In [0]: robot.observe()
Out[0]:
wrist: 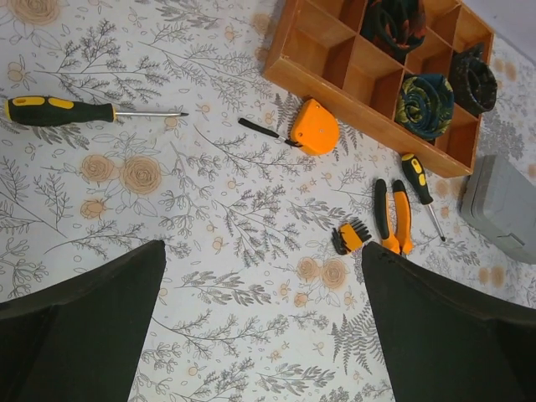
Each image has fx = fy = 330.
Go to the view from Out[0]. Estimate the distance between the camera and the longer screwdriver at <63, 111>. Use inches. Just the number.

11.1

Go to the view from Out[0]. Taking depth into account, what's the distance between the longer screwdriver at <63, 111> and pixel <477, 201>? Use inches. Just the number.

22.2

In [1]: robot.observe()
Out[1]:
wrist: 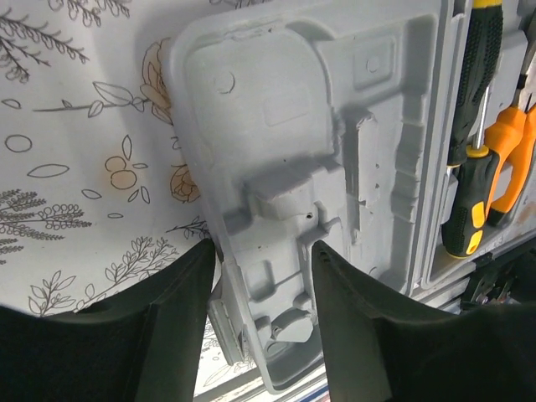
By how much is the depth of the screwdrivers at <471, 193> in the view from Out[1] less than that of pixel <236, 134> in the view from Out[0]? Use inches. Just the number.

6.5

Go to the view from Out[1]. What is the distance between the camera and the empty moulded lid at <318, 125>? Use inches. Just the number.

5.5

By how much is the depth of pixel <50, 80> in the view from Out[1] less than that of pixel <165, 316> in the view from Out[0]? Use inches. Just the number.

9.2

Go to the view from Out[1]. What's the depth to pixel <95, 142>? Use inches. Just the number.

4.2

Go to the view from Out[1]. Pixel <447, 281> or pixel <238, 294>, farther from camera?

pixel <447, 281>

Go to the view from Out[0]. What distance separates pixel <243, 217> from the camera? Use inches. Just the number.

14.7

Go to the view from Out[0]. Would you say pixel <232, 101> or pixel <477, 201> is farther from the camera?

pixel <477, 201>

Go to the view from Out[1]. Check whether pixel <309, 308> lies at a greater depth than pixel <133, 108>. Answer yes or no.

Yes

